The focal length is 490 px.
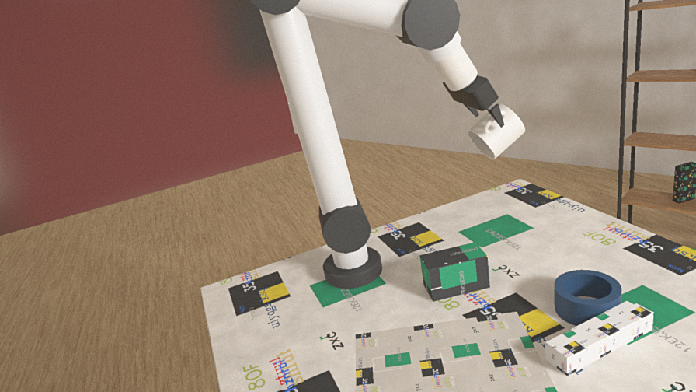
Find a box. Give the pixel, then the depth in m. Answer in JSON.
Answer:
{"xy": [454, 271], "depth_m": 0.947}

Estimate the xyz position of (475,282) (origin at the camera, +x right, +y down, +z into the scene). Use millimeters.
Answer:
(250, 170, 964)

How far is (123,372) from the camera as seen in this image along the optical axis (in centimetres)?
241.7

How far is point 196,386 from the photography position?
2234 millimetres

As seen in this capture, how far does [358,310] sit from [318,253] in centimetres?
27.5

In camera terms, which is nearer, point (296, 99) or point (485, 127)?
point (296, 99)

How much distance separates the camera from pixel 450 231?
1212 millimetres

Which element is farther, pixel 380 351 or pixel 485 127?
pixel 485 127

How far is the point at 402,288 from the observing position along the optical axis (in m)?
1.02

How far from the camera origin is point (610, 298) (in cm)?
80.9

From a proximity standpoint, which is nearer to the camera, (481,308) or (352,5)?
(352,5)

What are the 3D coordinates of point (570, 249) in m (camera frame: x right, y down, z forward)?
(0.474, 0.113, 1.047)

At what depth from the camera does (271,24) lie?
875mm

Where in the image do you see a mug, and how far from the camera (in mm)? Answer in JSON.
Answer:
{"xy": [495, 132], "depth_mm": 1006}

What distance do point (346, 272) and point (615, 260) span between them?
544 millimetres

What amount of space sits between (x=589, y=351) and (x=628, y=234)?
0.43 meters

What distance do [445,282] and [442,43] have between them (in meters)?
0.45

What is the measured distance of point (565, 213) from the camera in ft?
3.91

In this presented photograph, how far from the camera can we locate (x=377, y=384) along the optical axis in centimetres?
79.0
